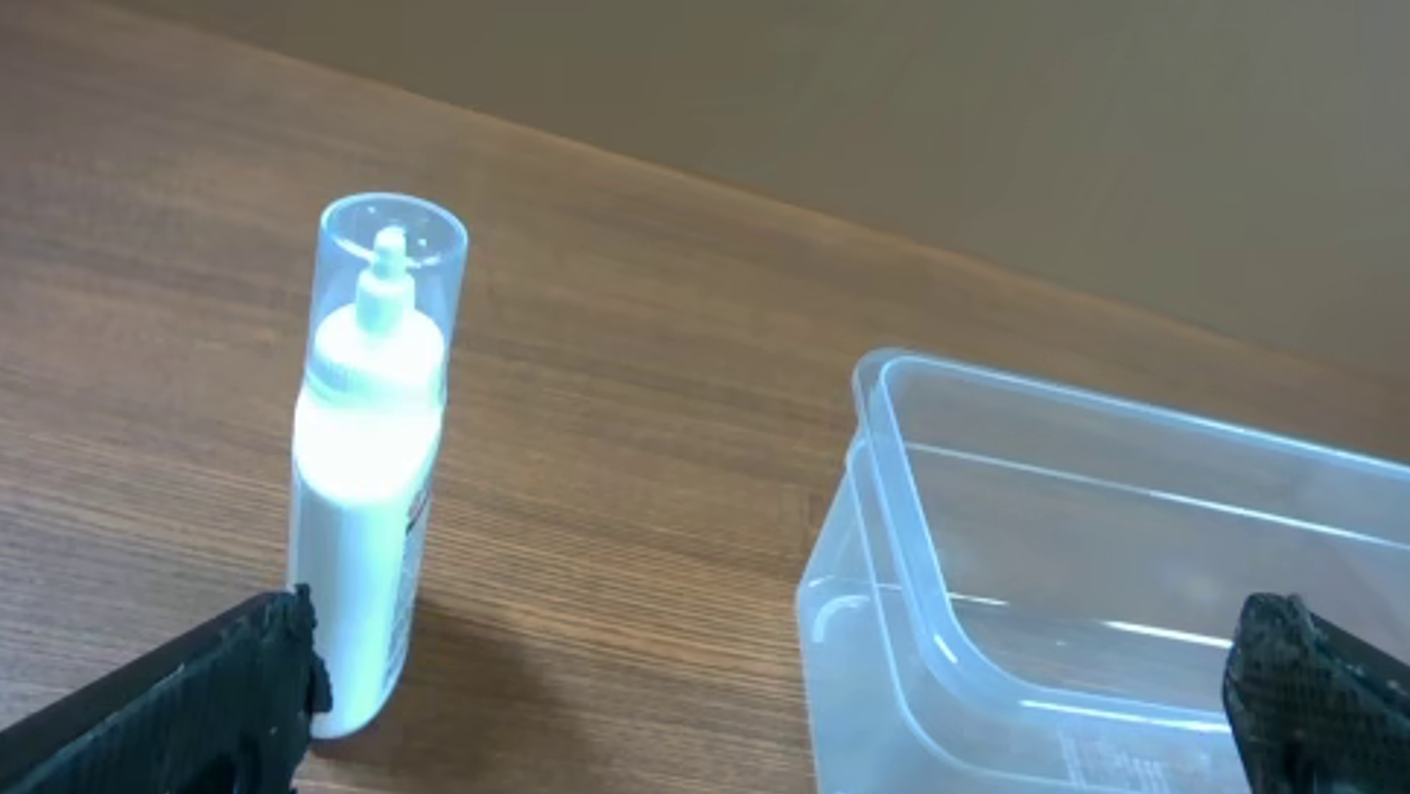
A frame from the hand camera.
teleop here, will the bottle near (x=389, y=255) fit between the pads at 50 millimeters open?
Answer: Yes.
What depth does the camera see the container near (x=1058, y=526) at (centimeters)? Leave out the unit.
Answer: 34.6
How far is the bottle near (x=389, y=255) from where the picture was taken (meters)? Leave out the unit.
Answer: 0.198
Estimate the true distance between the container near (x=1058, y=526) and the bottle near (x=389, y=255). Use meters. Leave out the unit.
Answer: 0.253
